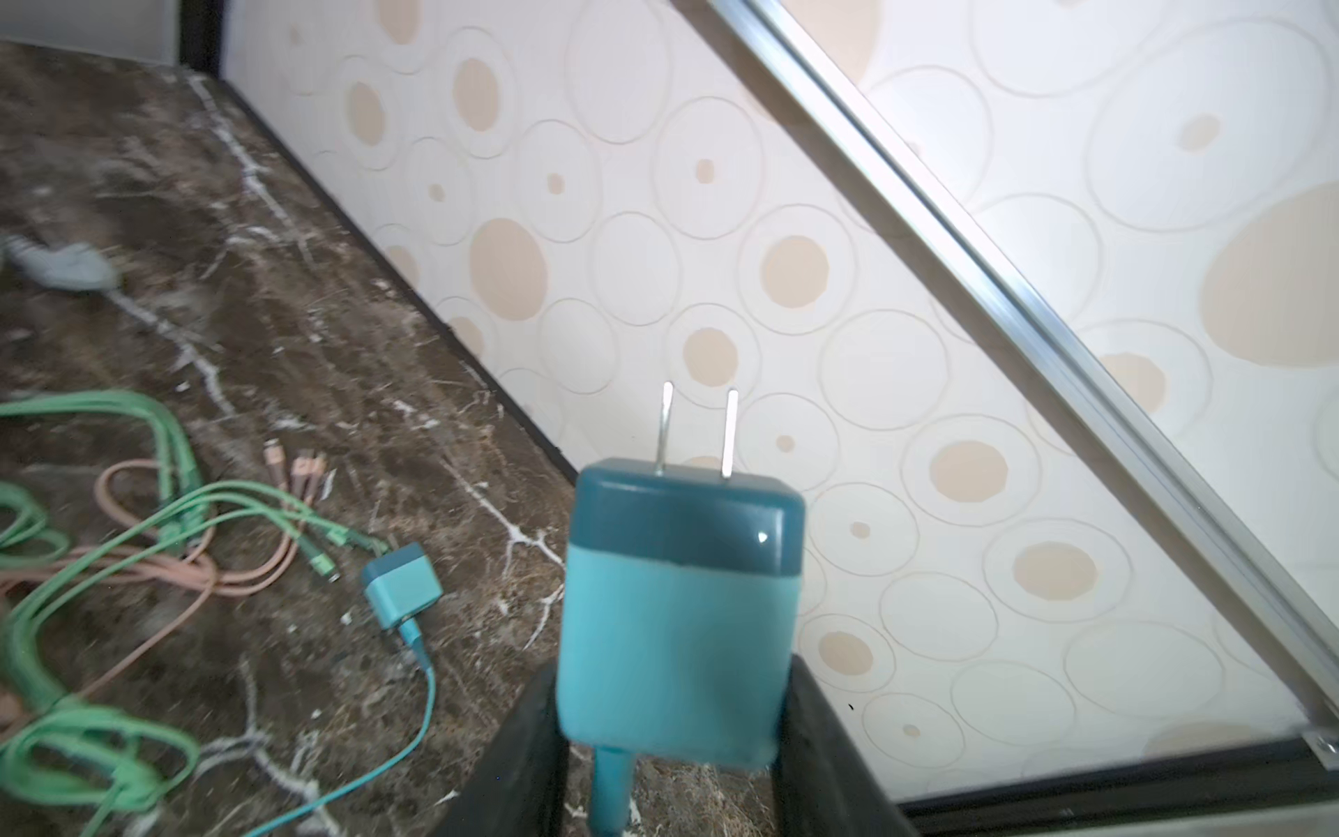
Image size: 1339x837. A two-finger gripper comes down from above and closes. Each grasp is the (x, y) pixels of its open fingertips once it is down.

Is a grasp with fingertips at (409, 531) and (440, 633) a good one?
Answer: Yes

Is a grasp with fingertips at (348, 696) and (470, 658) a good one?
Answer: No

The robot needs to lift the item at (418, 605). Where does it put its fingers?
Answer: [[341, 628], [457, 598]]

